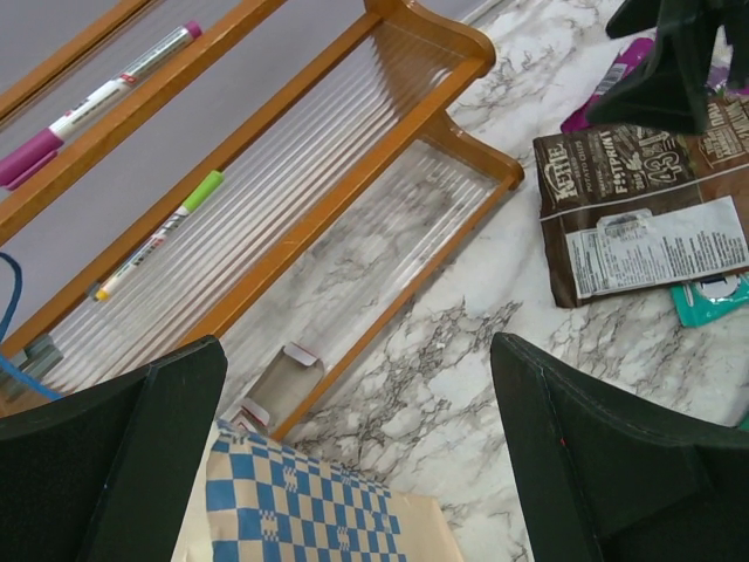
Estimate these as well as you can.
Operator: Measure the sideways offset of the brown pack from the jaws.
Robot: Right: 259 millimetres.
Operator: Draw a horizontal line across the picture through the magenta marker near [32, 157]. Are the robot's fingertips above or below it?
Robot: Below.
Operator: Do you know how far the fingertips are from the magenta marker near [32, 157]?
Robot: ~219 millimetres.
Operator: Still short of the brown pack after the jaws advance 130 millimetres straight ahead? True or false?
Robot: True.
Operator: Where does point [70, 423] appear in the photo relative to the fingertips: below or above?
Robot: Below.
